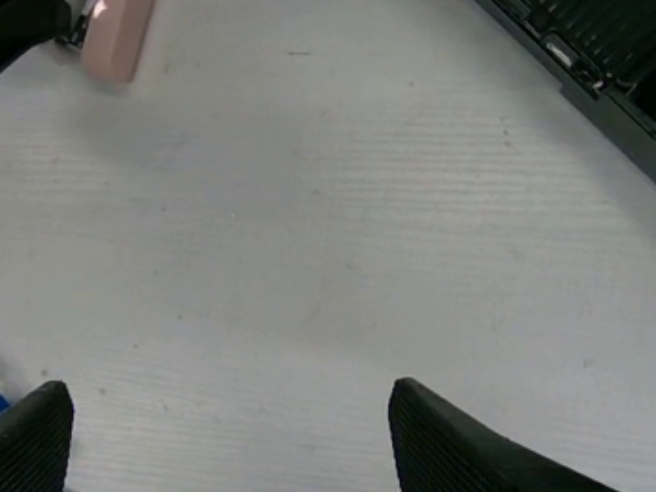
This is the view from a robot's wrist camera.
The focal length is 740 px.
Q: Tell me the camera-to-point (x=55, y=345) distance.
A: 347 millimetres or so.
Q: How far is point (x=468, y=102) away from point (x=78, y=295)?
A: Approximately 198 millimetres.
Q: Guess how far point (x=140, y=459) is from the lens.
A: Around 338 millimetres.
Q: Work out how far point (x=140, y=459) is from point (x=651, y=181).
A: Somewhere around 250 millimetres.
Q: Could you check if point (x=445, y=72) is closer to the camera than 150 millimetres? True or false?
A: False
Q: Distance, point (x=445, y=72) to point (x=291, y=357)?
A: Roughly 139 millimetres.
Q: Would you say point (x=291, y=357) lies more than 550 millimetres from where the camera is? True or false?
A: False
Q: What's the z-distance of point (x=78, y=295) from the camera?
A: Approximately 347 millimetres.
